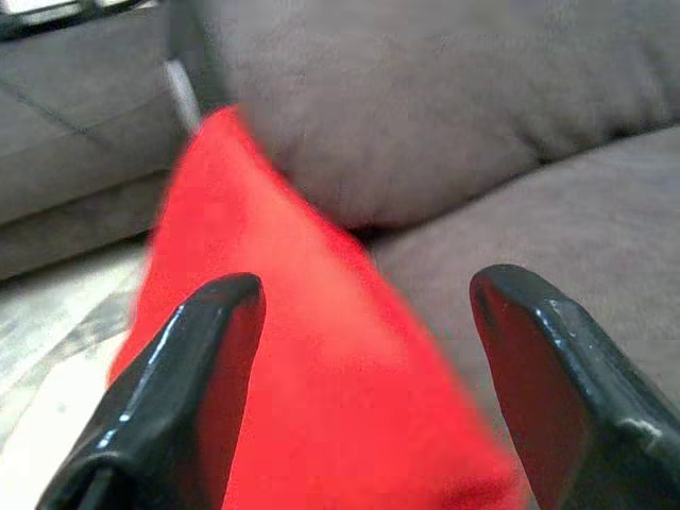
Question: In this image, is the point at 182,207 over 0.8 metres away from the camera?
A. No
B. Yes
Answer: A

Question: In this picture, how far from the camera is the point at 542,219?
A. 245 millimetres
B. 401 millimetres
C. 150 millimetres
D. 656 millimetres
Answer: A

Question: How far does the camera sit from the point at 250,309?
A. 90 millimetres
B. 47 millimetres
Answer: A

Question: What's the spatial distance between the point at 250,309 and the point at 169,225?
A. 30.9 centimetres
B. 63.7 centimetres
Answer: A

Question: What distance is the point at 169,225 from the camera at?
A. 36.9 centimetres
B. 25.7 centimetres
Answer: A

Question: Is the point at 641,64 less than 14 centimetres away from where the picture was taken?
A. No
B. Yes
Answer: A

